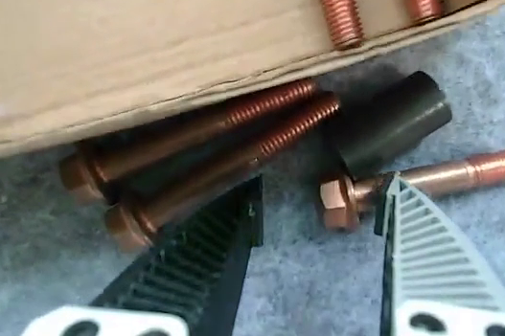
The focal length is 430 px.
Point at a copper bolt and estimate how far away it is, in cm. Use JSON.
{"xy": [135, 221], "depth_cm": 11.4}
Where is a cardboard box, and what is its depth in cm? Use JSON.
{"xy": [135, 10], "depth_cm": 12.2}
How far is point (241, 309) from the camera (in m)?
0.131
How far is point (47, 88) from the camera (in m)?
0.123
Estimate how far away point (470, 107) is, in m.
0.128
